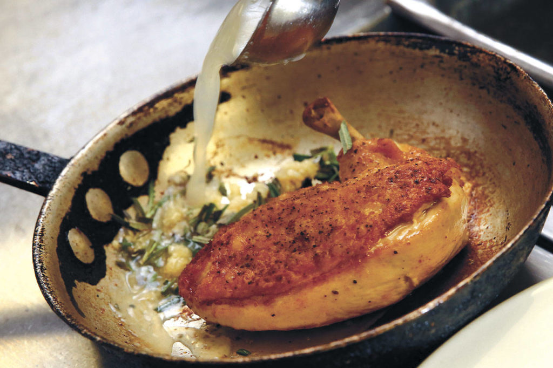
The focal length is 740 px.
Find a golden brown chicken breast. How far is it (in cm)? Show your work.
Pixel: (333, 243)
Endpoints: (189, 304), (462, 189)
Size in the image = √((462 - 189)² + (304 - 189)²) = 296 px
Physical size ≈ 14.0 cm
Depth = focal length · physical size / size in the image = 740 · 14.0 / 296 = 35.0 cm
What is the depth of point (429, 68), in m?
0.443
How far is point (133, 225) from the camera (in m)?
0.433
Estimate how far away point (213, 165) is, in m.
0.474
